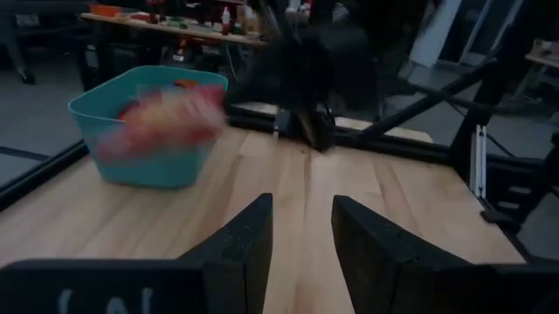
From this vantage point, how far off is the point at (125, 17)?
2.57m.
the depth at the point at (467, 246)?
0.43m.
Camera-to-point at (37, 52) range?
3.20m.
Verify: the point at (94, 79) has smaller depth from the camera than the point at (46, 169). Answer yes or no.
No.
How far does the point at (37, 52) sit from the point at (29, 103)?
1.39m.
